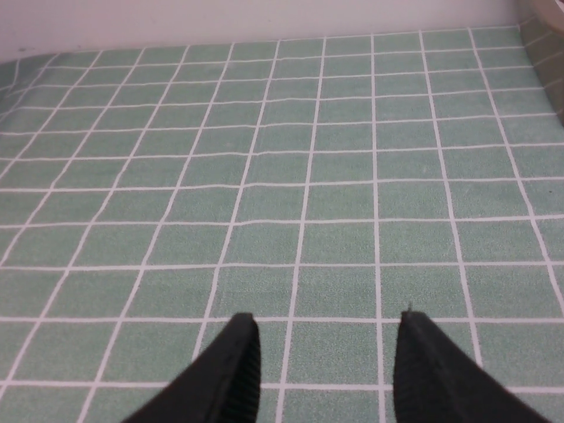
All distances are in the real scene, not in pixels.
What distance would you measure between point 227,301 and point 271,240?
0.053 m

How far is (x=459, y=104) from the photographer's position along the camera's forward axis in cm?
43.2

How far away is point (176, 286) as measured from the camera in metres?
0.321

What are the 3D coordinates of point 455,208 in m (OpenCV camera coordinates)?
(0.113, -0.002, 0.342)

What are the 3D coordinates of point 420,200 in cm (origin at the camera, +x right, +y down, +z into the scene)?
(9.3, -0.7, 35.2)

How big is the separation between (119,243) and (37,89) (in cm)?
26.3

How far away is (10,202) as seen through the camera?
1.322 feet

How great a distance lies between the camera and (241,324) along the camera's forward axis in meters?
0.107

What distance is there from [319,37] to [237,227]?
0.951ft

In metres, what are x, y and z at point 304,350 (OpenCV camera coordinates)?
(0.012, 0.073, 0.277)

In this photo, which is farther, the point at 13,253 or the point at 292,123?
the point at 292,123

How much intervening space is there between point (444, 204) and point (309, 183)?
3.75 inches

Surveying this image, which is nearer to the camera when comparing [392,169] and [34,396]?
[34,396]

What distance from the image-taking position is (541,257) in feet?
0.992

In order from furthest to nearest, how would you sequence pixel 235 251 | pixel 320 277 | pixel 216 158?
1. pixel 216 158
2. pixel 235 251
3. pixel 320 277

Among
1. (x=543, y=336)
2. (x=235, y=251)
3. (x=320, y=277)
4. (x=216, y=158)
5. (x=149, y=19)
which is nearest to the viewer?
(x=543, y=336)

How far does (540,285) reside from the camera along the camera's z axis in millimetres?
288

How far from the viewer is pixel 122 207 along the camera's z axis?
38.3 centimetres

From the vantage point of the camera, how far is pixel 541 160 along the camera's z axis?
367mm

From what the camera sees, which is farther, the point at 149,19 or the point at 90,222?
the point at 149,19

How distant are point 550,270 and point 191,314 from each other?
206mm

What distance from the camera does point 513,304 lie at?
0.923 feet

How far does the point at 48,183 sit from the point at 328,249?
0.744 ft
